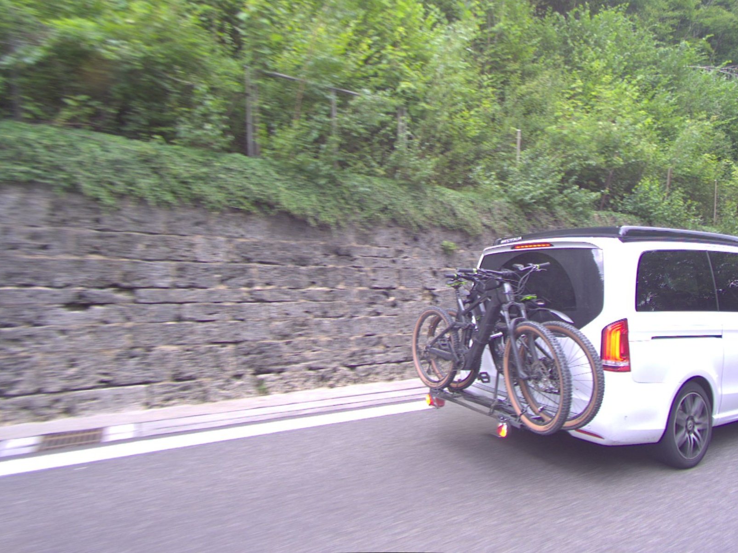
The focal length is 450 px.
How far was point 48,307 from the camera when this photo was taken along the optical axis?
4.81 m

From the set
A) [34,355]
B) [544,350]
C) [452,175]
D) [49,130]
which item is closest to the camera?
[544,350]

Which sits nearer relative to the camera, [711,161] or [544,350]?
[544,350]

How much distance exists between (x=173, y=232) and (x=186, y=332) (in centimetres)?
118

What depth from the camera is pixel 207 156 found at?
5.94 metres

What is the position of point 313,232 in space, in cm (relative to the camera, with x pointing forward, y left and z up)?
(637, 77, 59)

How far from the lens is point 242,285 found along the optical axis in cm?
578

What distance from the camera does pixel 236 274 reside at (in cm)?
578

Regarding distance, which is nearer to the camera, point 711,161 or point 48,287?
point 48,287

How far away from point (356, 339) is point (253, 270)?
310 cm

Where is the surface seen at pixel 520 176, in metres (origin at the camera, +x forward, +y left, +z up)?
(8.80, -2.99, 1.89)

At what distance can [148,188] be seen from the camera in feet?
18.1

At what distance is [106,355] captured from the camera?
493 centimetres

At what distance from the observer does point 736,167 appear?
13.2 metres

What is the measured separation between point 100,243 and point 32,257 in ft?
2.04

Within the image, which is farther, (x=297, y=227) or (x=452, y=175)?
(x=452, y=175)

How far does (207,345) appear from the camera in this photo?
5.36m

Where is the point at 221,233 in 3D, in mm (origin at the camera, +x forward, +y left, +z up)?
(5822, 1851, 512)

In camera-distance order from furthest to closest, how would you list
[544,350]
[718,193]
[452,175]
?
1. [718,193]
2. [452,175]
3. [544,350]

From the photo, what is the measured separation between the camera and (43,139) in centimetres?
509

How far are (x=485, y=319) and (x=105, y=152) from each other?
15.6ft

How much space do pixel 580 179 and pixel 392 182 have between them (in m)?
5.93

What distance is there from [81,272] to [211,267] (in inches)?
51.6
